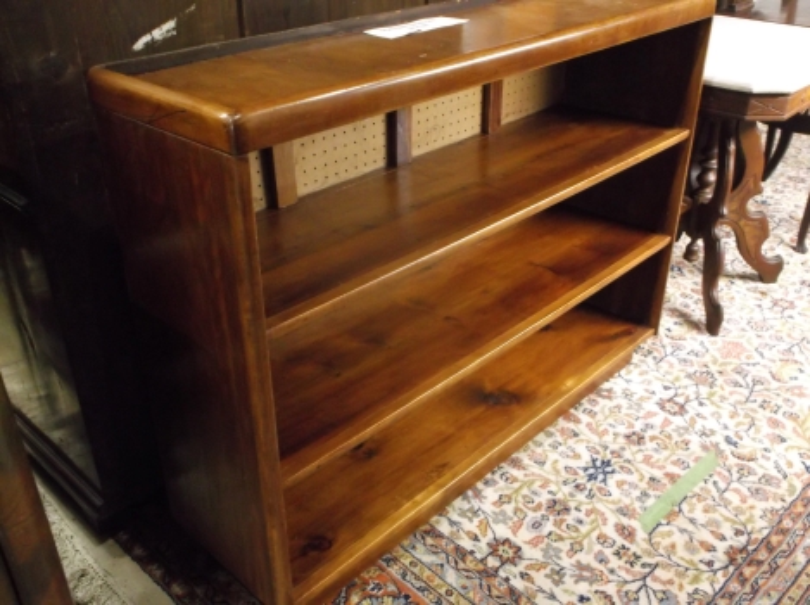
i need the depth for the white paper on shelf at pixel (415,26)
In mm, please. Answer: 2064
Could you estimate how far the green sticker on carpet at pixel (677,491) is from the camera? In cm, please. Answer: 240.9
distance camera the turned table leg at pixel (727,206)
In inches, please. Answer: 112.9
